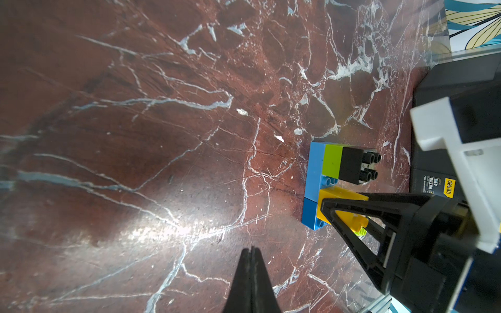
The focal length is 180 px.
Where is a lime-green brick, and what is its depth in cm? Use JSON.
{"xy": [333, 153], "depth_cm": 18.6}
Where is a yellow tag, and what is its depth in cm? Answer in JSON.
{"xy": [449, 183], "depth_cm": 40.9}
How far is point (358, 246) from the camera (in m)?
0.16
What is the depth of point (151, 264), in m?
0.12
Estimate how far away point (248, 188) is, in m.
0.16
